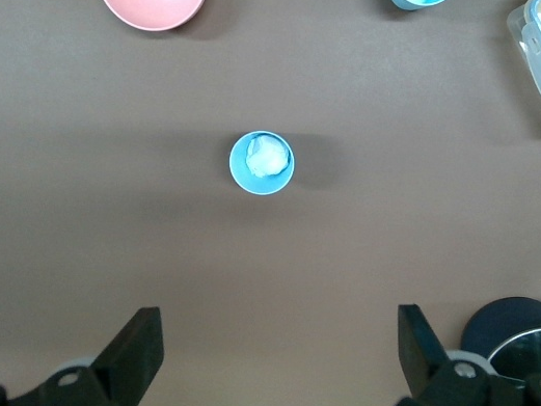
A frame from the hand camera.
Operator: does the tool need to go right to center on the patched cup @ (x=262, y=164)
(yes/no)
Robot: No.
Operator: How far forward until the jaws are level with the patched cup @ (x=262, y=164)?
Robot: The patched cup @ (x=262, y=164) is 0.386 metres ahead.
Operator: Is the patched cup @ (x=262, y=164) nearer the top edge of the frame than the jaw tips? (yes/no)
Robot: Yes.
